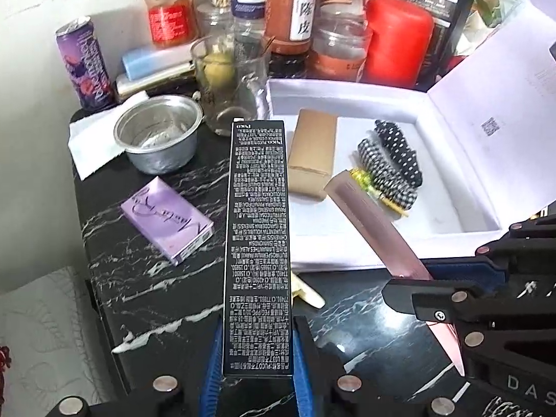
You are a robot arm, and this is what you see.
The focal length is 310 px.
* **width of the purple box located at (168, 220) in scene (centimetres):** 5
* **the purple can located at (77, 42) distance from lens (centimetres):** 30
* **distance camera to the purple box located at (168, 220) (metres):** 0.29
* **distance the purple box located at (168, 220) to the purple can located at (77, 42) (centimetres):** 29
